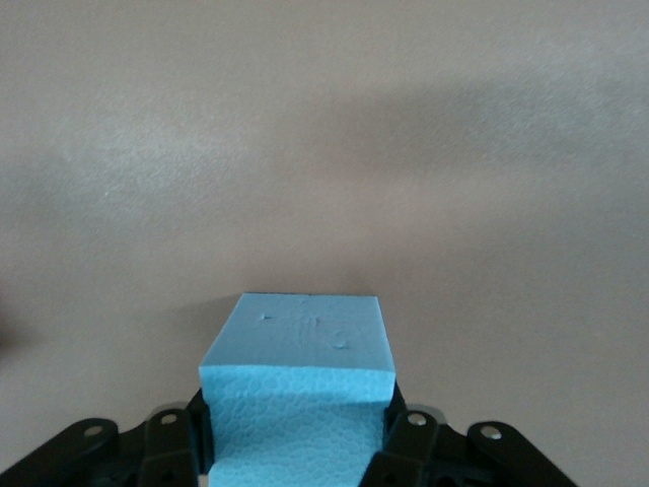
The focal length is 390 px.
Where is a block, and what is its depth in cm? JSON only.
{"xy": [296, 372], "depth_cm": 11.7}
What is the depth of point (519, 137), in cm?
15.7
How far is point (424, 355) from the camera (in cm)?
18.1
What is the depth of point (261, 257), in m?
0.172
